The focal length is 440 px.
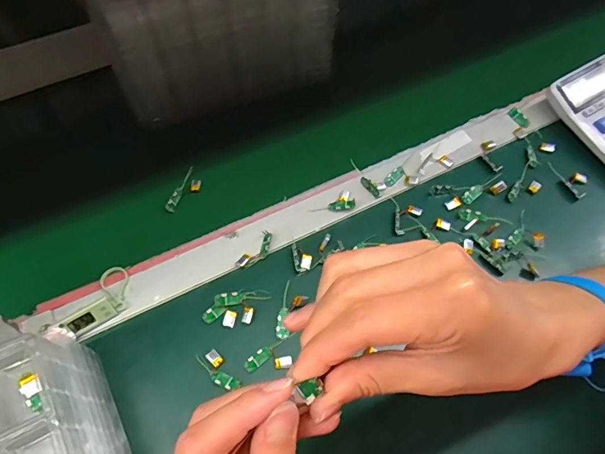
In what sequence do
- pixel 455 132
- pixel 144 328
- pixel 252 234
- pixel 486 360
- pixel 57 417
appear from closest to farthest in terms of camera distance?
1. pixel 486 360
2. pixel 57 417
3. pixel 144 328
4. pixel 252 234
5. pixel 455 132

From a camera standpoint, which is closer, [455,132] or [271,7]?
[271,7]

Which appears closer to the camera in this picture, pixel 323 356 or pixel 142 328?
pixel 323 356

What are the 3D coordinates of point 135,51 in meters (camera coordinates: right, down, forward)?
(-0.167, -0.176, 0.446)

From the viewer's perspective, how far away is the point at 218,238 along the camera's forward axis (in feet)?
1.497

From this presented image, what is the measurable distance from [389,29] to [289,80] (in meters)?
1.544

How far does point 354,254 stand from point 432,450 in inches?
10.00

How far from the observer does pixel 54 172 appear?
1.910ft

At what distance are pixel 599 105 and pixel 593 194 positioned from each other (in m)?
0.104

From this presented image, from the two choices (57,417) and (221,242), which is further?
(221,242)

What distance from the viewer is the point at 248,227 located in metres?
0.456

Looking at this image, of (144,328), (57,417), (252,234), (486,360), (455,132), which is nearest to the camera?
(486,360)

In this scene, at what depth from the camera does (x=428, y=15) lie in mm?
1800

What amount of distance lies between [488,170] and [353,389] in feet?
1.233

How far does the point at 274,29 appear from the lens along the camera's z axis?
1.596 feet

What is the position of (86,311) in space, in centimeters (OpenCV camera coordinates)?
(-19.4, 7.6, 40.1)

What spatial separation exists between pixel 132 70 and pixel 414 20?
5.538 ft

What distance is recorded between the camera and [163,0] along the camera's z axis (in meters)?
0.412

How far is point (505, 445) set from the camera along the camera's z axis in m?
0.373

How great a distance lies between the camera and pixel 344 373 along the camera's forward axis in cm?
19.1

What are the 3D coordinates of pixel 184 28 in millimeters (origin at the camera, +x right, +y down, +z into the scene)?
(-118, -199, 445)

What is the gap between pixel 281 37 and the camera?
1.646 feet

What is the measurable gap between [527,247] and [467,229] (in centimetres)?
6.5
